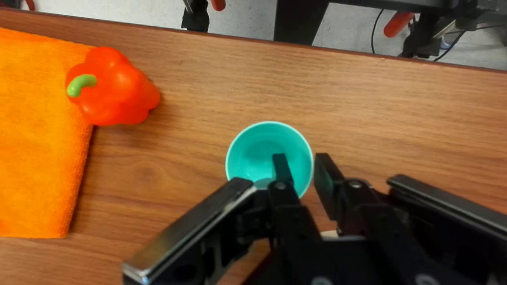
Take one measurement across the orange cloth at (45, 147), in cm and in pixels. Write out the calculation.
Real size ≈ 15.9 cm
Endpoints: (45, 37), (45, 238)
Size in pixels = 238 - 37 = 201 px
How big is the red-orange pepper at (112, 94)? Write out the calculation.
Real size ≈ 5.5 cm
Endpoints: (82, 63), (139, 122)
Size in pixels = √((139 - 82)² + (122 - 63)²) = 82 px
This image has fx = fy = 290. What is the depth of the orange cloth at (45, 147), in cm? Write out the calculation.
Distance from the camera = focal length · real size / size in pixels = 290 · 15.9 / 201 = 22.9 cm
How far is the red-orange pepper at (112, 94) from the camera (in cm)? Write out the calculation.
Distance from the camera = focal length · real size / size in pixels = 290 · 5.5 / 82 = 19.5 cm
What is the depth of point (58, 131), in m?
0.23
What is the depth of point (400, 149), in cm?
23.2
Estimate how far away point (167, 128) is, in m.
0.24
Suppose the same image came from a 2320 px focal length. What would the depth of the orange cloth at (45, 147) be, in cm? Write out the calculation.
Distance from the camera = focal length · real size / size in pixels = 2320 · 15.9 / 201 = 183.5 cm
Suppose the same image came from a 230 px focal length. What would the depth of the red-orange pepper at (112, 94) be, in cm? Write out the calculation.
Distance from the camera = focal length · real size / size in pixels = 230 · 5.5 / 82 = 15.4 cm
